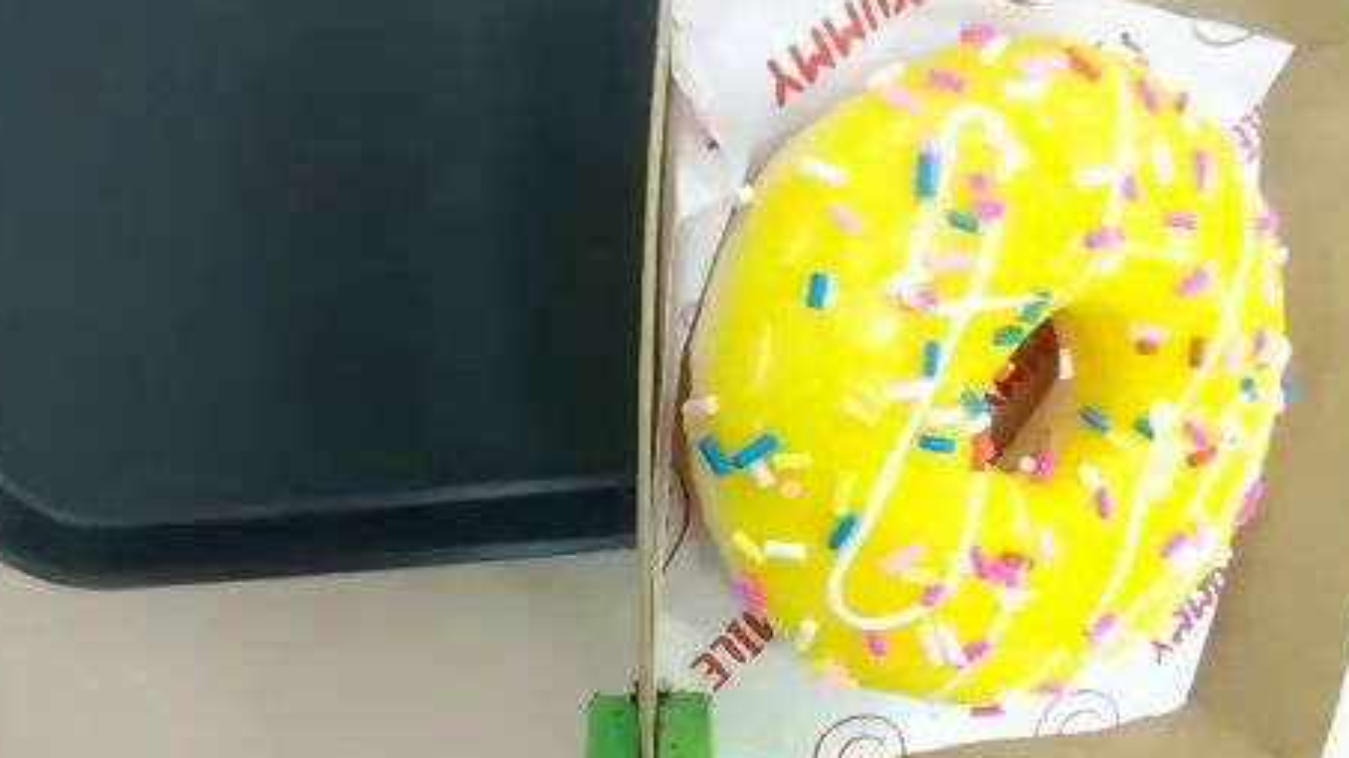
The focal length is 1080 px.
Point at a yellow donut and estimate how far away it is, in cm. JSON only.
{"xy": [1007, 186], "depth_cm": 12.0}
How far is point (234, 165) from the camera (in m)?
0.25
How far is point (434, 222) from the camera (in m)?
0.27
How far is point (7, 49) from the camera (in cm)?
22.4
